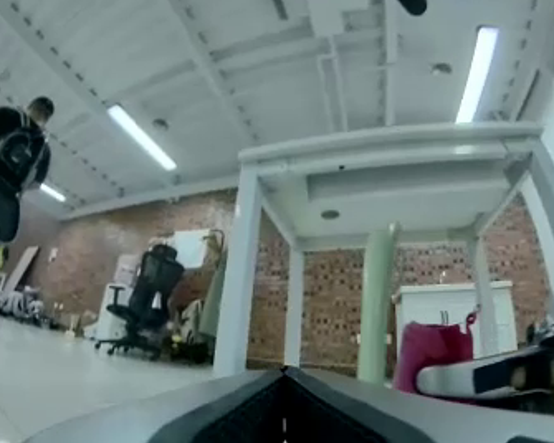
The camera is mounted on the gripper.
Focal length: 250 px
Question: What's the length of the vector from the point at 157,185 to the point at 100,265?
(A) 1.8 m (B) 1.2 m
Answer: (A) 1.8 m

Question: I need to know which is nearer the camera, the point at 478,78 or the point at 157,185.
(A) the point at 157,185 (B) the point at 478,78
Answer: (B) the point at 478,78

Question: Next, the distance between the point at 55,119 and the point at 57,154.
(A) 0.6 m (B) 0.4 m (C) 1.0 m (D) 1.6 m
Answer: (C) 1.0 m

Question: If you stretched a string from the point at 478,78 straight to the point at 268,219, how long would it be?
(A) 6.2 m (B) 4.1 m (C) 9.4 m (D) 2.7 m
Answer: (D) 2.7 m

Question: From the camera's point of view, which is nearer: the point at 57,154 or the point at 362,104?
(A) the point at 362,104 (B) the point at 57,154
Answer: (A) the point at 362,104

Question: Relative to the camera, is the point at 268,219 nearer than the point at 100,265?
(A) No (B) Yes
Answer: (B) Yes

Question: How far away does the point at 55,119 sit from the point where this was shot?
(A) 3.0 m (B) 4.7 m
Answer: (A) 3.0 m

